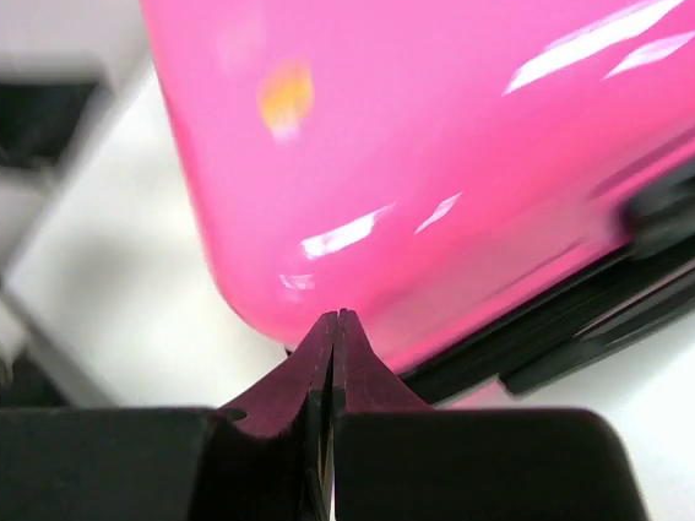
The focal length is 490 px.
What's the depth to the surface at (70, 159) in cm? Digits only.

36.3

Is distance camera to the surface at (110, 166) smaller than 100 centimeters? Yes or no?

Yes

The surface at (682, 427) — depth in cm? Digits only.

28.1

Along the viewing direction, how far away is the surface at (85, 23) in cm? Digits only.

66.3

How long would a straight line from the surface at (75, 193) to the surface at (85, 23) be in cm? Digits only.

23.3

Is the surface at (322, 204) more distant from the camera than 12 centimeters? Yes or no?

Yes

